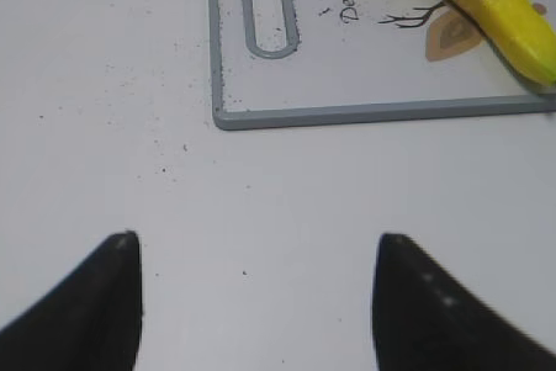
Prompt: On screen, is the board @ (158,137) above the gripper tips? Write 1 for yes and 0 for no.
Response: 1

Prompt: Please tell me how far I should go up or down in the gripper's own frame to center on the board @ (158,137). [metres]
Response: 0.09 m down

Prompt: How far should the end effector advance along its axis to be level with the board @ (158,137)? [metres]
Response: roughly 0.29 m

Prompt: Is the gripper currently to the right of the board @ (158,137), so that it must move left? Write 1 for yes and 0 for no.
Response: 1

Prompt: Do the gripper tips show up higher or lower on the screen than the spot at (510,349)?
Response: higher

